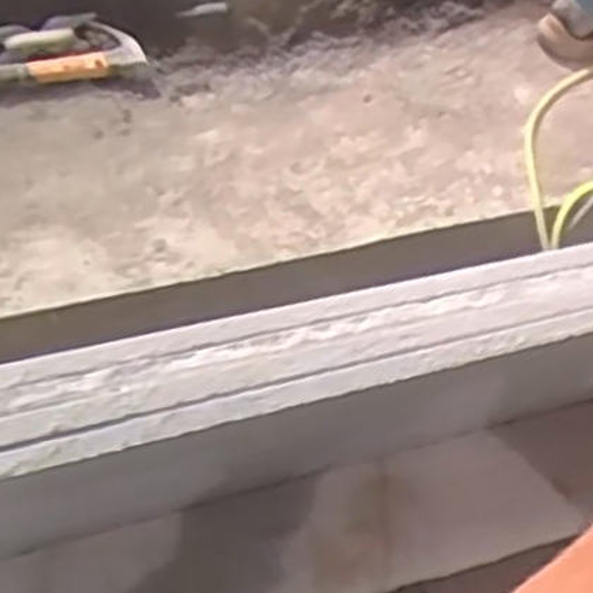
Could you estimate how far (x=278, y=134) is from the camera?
4.122 ft

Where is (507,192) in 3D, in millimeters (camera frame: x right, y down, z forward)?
(259, -128, 1250)

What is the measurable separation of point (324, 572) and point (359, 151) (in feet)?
1.95

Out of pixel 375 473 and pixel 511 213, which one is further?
pixel 511 213

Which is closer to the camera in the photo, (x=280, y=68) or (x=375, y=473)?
(x=375, y=473)

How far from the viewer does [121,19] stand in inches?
50.35

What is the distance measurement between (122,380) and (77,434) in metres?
0.04

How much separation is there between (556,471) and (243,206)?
455 millimetres

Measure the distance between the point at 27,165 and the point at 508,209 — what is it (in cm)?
57.2

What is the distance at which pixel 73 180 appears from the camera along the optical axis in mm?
1145

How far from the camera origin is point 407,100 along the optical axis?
134.1 centimetres

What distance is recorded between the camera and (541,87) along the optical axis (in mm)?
1393

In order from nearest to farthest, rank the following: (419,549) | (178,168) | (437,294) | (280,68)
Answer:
(437,294), (419,549), (178,168), (280,68)

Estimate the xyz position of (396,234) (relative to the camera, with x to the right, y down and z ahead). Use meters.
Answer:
(0.117, -0.072, 1.183)

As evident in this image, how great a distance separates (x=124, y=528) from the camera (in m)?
0.82

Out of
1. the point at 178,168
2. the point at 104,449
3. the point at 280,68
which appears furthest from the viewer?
the point at 280,68

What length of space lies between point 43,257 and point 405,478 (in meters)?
0.45

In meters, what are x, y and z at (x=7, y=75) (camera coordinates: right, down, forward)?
(-0.351, -0.268, 1.221)

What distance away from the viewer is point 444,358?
0.69 m

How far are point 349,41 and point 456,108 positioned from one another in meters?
0.18

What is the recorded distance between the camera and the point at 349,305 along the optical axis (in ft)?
2.31

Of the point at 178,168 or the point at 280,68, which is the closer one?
the point at 178,168

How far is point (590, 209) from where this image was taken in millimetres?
1264
